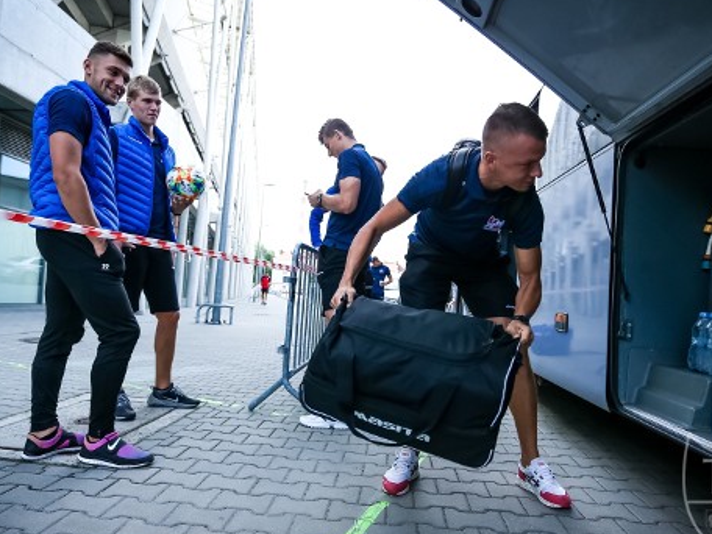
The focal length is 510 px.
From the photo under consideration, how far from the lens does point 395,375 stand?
1970 mm

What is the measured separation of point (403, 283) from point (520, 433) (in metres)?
1.05

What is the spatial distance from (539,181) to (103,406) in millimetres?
3992

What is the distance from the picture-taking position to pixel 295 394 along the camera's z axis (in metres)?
4.46

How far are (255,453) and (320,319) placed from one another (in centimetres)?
233

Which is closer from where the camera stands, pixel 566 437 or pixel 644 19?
pixel 644 19

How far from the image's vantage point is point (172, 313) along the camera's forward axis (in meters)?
3.84

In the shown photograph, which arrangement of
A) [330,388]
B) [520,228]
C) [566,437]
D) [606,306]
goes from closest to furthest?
[330,388] < [520,228] < [606,306] < [566,437]

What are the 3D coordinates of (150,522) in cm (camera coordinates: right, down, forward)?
(-86, 108, 212)

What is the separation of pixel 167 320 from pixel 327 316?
122cm

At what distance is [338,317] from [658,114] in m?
2.02

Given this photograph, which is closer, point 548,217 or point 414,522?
point 414,522

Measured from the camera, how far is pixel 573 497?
2.67 m

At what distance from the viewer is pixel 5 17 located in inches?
334

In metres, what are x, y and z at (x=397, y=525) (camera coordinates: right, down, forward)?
(0.19, 1.16, 2.23)

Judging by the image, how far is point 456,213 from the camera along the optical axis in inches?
102

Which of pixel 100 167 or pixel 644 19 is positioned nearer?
pixel 644 19

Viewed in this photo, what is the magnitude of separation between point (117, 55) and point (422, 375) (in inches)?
94.5

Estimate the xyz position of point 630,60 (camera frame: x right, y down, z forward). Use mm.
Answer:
(1398, -1050, 2598)

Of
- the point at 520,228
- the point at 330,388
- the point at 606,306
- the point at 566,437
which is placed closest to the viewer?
the point at 330,388

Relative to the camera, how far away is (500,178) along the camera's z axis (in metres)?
2.39

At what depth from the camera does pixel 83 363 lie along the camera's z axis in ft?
19.2

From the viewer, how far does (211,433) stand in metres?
3.43
